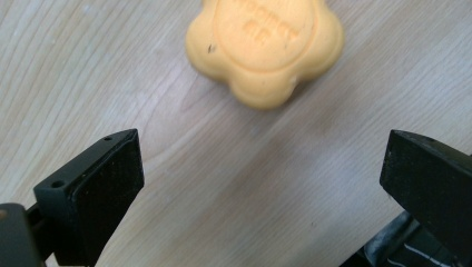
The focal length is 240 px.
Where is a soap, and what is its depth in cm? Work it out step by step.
Location: (264, 45)
Edge pixels: (187, 54), (340, 54)
Size in the image = 340 - 187 = 153 px
True size ≈ 6.1 cm
Depth = focal length · true size / size in the image = 240 · 6.1 / 153 = 9.6 cm
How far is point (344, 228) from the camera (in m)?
0.14
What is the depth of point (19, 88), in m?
0.14
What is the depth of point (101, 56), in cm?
13.1
